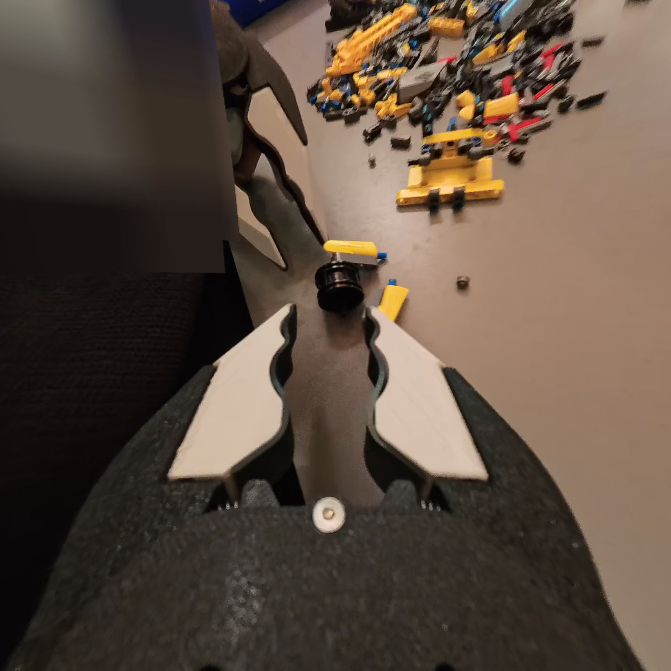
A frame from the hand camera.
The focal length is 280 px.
Given the surface at 47,348 and the surface at 500,155, return the one closer to the camera.
Answer: the surface at 47,348
Please tell me the depth of the surface at 258,369 as seen from the camera.
Answer: 9cm
How far away from the viewer does the surface at 447,391 sit?
Answer: 8cm
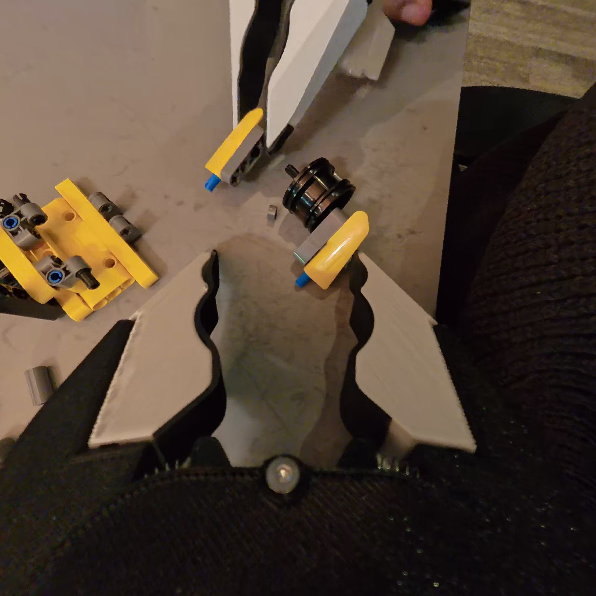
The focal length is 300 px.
Given the surface at 198,418 and the surface at 287,292, return the one closer to the camera.
Answer: the surface at 198,418
Please tell me the depth of the surface at 585,280 as seen from the camera.
Answer: 9cm
How far away from the viewer does the surface at 473,15 sit?
Answer: 116cm
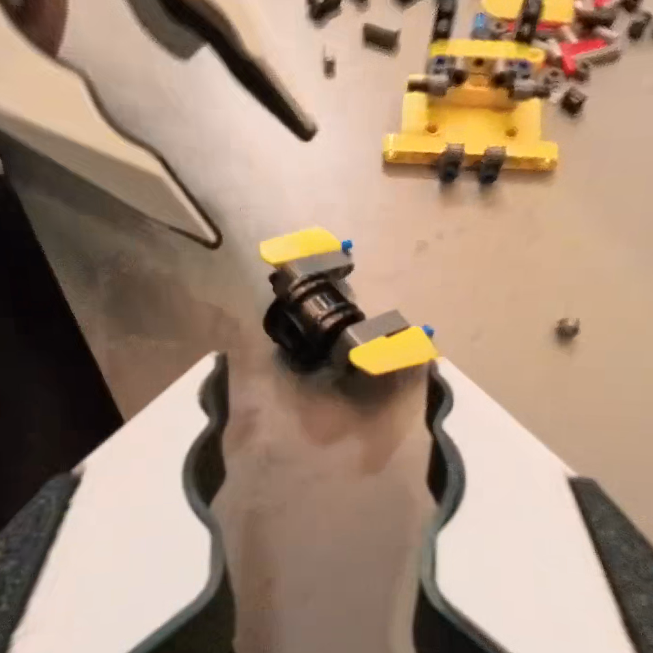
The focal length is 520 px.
Given the surface at 412,553 and the surface at 166,77, return the one closer to the camera.
Answer: the surface at 412,553
Please tell me the depth of the surface at 316,579 as seen from the camera.
Answer: 16cm
How far away from the viewer does the surface at 153,553 sit?
Answer: 7cm
